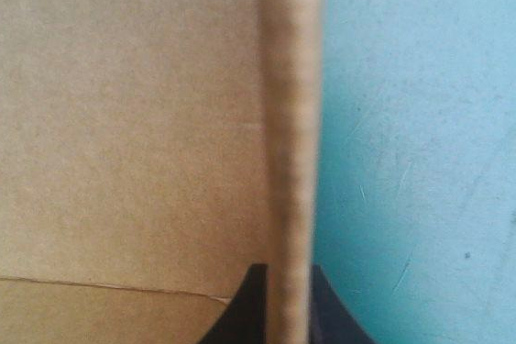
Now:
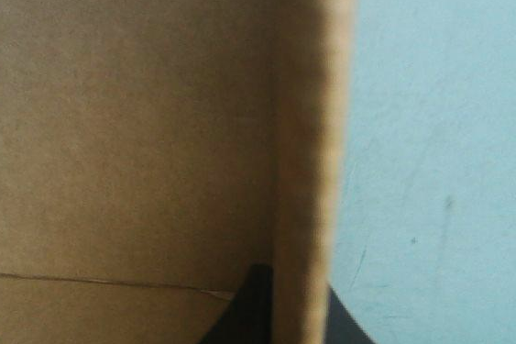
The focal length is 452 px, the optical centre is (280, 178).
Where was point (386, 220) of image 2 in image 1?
[437, 229]
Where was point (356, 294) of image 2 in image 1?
[394, 305]
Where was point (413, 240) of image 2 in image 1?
[467, 255]
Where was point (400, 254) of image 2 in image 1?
[450, 268]
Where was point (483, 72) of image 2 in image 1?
out of view
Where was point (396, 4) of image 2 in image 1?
out of view
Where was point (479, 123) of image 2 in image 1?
out of view
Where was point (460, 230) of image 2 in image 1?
out of view
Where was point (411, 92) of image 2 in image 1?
[486, 85]
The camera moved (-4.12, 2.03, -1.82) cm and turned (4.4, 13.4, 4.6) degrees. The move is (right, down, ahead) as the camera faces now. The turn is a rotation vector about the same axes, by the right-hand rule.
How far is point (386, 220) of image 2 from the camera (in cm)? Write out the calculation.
Same point in image 1: (437, 229)
Lens distortion: small
Corrected for the turn = (437, 229) rotated by (-4.4, -13.4, -4.6) degrees = (331, 253)
Shift in x = 331 − 386 = -55 px
Pixels from centre = 331 − 280 = 51 px
Depth = (focal length × move right − pixels from centre × move ahead) / shift = (452 × (-4.12) − 51 × (-1.82)) / (-55) = (-1862.24 − (-92.82)) / (-55) = -1769.42 / (-55) = 32.2 cm
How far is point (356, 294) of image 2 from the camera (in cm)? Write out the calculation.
Same point in image 1: (394, 305)
Lens distortion: small
Corrected for the turn = (394, 305) rotated by (-4.4, -13.4, -4.6) degrees = (298, 333)
Shift in x = 298 − 356 = -58 px
Pixels from centre = 298 − 280 = 18 px
Depth = (focal length × move right − pixels from centre × move ahead) / shift = (452 × (-4.12) − 18 × (-1.82)) / (-58) = (-1862.24 − (-32.76)) / (-58) = -1829.48 / (-58) = 31.5 cm
